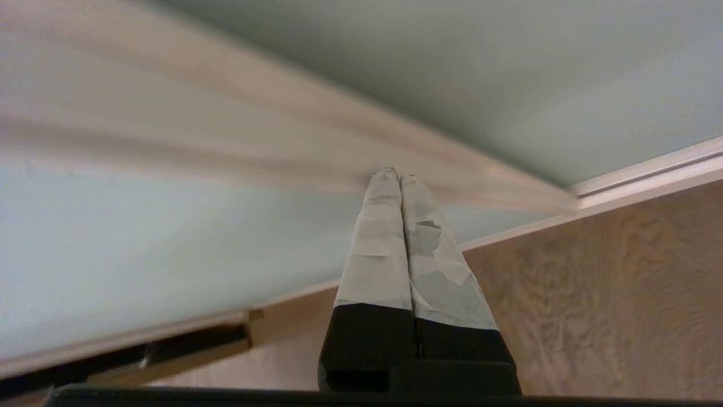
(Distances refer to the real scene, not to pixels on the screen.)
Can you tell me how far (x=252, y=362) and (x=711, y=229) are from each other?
1.207 meters

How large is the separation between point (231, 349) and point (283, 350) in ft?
0.600

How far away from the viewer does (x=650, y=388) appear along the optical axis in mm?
608

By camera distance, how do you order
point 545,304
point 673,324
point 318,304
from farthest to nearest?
point 318,304
point 545,304
point 673,324

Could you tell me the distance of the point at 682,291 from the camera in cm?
59.0

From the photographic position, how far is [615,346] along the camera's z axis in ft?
2.091

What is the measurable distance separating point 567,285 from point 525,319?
0.108m

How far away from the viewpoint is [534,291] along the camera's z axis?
718 millimetres

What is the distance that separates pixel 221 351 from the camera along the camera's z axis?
1.120 metres

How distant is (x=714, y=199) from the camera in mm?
574

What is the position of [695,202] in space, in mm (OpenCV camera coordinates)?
(547, -5, 587)

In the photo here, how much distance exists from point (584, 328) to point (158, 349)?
3.622 feet

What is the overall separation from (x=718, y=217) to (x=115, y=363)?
1353mm

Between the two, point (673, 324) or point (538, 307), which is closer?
point (673, 324)

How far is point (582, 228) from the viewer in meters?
0.675

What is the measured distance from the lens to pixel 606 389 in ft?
2.062

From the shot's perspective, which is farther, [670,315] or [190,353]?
[190,353]

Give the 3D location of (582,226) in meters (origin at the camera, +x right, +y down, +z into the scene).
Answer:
(0.412, 0.040, 0.675)

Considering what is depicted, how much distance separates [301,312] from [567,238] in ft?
2.399

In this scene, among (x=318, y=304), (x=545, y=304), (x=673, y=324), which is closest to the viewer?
(x=673, y=324)

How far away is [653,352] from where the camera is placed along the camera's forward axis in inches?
23.93

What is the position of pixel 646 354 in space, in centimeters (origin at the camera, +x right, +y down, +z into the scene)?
(48.6, 25.7, 61.2)

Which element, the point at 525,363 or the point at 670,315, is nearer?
the point at 670,315
